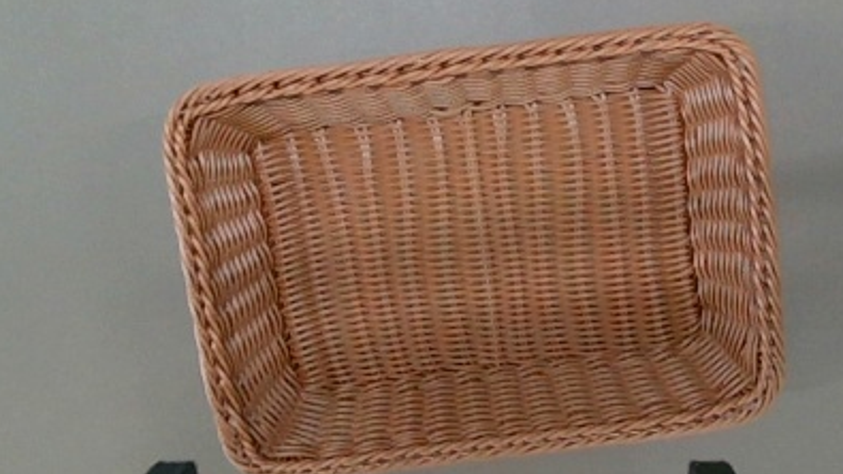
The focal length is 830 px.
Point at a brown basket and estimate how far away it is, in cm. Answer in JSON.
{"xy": [474, 253], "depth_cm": 53.8}
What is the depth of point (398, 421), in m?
0.51
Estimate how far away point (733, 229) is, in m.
0.50
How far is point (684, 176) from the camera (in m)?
0.54
